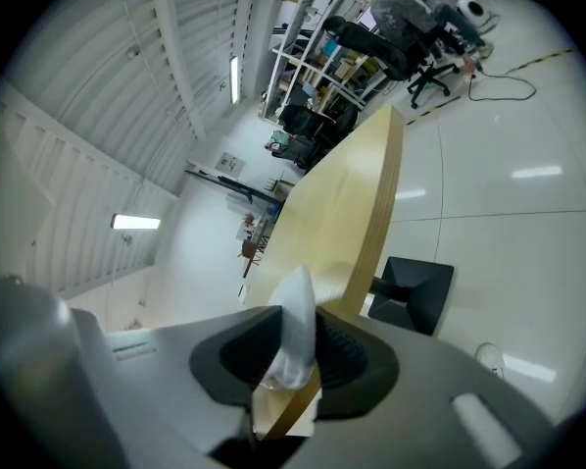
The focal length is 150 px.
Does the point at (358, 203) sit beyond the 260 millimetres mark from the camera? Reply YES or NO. NO
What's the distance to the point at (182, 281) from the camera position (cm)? about 291.3 centimetres
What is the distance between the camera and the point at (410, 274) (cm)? about 64.5 centimetres
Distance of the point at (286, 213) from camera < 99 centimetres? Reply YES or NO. YES
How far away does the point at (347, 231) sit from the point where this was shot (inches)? about 6.9 inches
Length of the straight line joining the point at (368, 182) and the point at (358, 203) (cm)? about 3.1 centimetres
